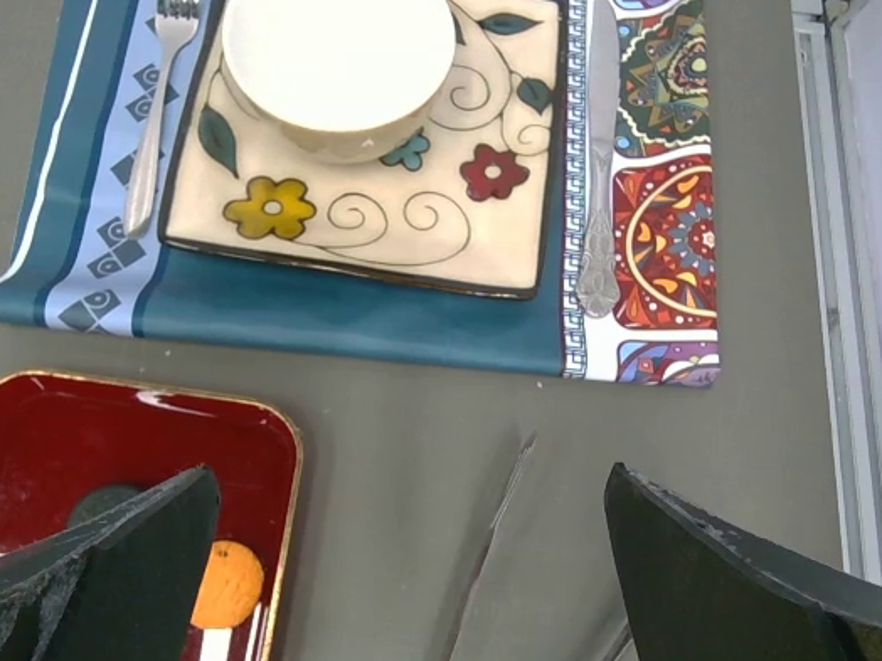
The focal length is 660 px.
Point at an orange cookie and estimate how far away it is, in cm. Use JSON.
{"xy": [231, 589], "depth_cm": 32.1}
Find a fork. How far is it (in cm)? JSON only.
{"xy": [142, 199], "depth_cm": 37.8}
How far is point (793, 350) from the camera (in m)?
0.386
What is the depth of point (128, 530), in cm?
10.4
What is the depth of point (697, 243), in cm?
38.7
